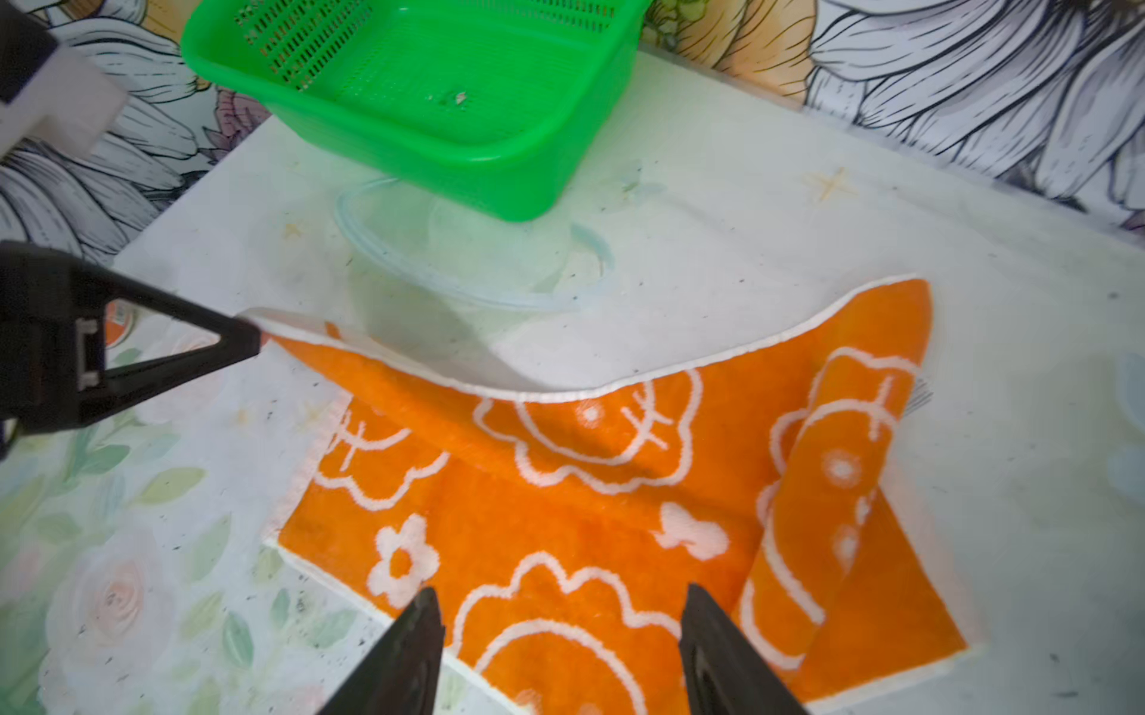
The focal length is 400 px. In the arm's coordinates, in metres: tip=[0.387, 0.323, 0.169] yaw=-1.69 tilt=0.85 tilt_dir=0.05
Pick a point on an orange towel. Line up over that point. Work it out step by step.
Orange towel: at (558, 504)
Where the gripper would land: (606, 569)
Offset right in the image ≈ -0.029 m
Offset up in the image ≈ 0.036 m
Image right, in the arm's axes = (cos(yaw), sin(yaw)) = (cos(-1.69), sin(-1.69)) = (-0.119, -0.993)
Image up, in the arm's axes = (-sin(yaw), cos(yaw)) = (0.993, -0.119)
Move = offset right × image right + offset up × image up = -0.029 × (-0.119, -0.993) + 0.036 × (0.993, -0.119) = (0.039, 0.025) m
Goal = tip + move = (0.387, 0.323) + (0.039, 0.025) = (0.426, 0.348) m
Length of the move = √(0.039² + 0.025²) = 0.046 m
Lined up before the move (within 0.02 m)? 0.046 ≥ 0.02, so no
